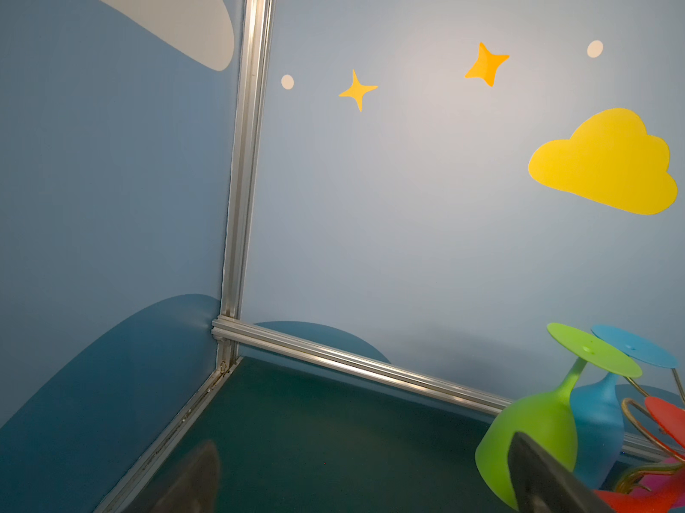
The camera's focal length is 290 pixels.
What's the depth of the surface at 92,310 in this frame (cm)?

34.5 centimeters or so.

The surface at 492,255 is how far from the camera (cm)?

Roughly 52.7 centimeters from the viewpoint.

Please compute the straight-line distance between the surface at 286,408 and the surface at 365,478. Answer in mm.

175 millimeters

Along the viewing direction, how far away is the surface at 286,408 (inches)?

Looks like 19.9 inches.

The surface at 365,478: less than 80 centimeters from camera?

Yes

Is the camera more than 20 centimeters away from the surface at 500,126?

Yes

